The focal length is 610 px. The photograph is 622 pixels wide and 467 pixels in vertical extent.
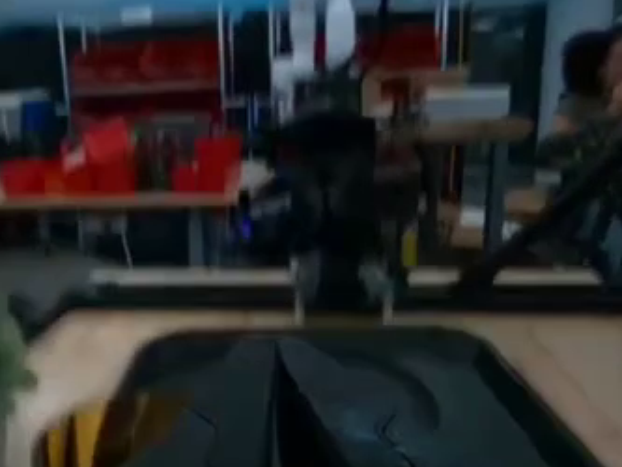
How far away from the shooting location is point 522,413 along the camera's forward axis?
509 mm

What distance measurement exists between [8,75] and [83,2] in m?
0.844

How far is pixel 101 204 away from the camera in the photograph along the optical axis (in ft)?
7.432

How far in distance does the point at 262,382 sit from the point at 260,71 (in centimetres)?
478.5

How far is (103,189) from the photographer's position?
2.288 m

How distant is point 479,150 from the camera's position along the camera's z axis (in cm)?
254.5

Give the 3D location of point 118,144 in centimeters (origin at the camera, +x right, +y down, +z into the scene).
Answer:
(-76.1, -35.0, 232.7)

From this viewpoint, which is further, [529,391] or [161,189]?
[161,189]

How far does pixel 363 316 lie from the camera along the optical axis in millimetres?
754

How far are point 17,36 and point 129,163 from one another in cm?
315.3

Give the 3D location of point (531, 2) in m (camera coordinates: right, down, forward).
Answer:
(1.585, -1.681, 4.749)

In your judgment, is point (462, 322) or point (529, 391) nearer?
point (529, 391)

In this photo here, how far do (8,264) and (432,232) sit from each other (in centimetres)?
304.5

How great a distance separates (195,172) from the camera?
226.8cm

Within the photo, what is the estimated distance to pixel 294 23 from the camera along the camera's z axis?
7.623ft

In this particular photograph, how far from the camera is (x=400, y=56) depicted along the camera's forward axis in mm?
4721

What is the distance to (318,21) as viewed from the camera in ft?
7.511

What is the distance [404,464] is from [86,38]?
16.923 feet

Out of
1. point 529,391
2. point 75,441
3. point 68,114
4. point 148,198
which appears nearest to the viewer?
point 75,441

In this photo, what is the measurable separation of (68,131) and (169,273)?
13.976 ft

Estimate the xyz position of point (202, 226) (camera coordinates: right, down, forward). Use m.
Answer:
(-0.465, -0.027, 2.544)

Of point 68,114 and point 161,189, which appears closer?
point 161,189

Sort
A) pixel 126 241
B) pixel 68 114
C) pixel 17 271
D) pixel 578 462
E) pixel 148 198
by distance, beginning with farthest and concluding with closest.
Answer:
pixel 68 114
pixel 17 271
pixel 126 241
pixel 148 198
pixel 578 462
